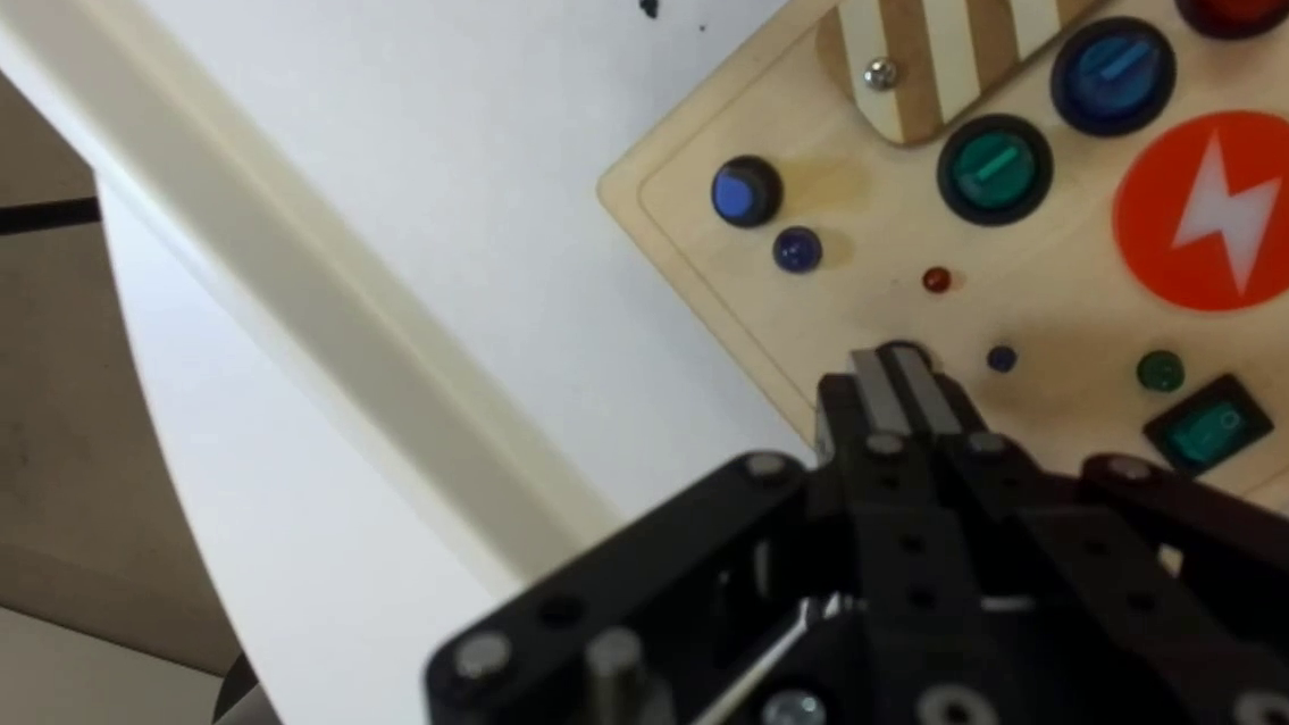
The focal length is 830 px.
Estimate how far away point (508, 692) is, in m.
0.082
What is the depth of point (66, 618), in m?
1.294
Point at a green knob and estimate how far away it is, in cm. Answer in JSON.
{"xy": [996, 166], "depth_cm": 15.6}
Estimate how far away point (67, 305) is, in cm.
114.8
